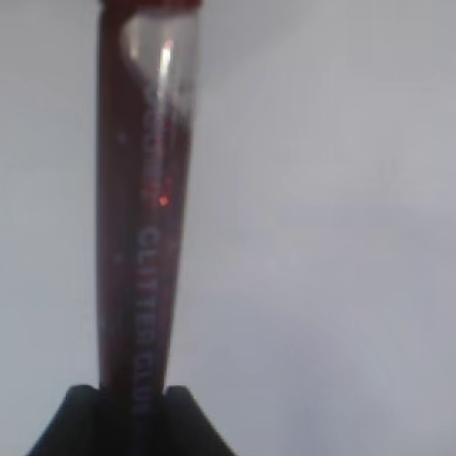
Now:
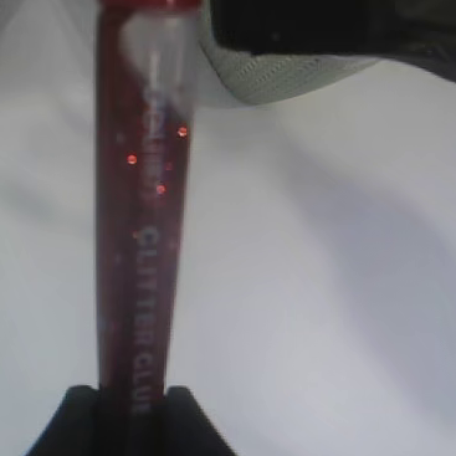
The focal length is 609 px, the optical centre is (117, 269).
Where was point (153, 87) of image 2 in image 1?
moved
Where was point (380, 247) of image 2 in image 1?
out of view
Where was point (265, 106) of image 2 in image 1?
out of view
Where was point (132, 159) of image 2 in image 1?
moved
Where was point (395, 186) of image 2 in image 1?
out of view
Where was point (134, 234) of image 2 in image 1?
moved
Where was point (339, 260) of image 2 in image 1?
out of view
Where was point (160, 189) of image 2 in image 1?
moved
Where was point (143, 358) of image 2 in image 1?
moved
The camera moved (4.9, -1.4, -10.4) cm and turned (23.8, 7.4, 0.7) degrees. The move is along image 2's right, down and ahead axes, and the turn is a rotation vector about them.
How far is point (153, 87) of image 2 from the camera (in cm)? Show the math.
Match in image 1: it moved, so can't triangulate
Depth by eye ≈ 8.0 cm
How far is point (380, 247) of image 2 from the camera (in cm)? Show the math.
Match in image 1: out of view, so can't triangulate
Depth by eye ≈ 47.7 cm
